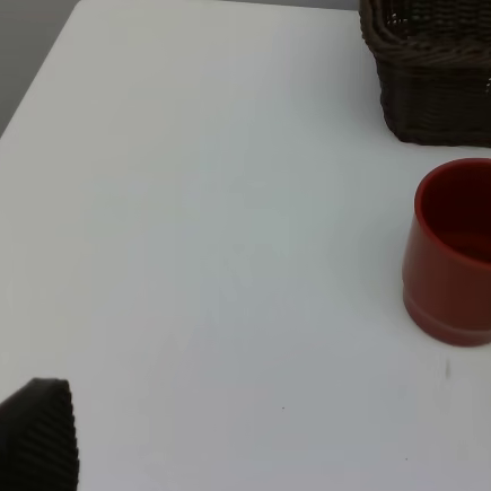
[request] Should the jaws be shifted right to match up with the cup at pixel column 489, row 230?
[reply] Yep
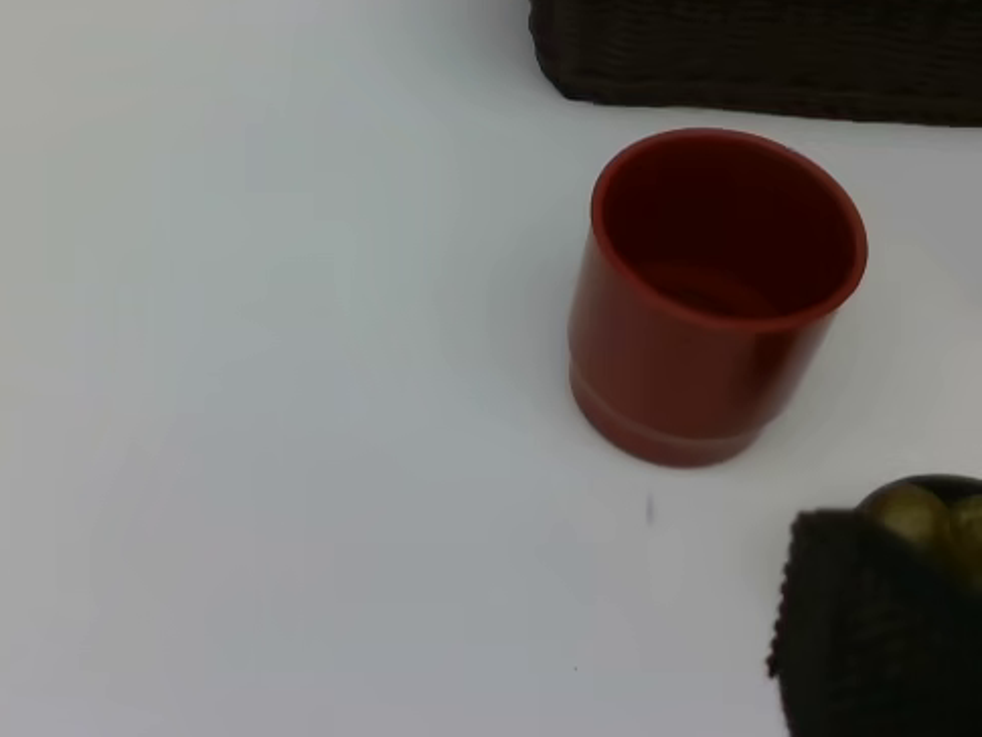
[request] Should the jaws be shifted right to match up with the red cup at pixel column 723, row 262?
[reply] Yep
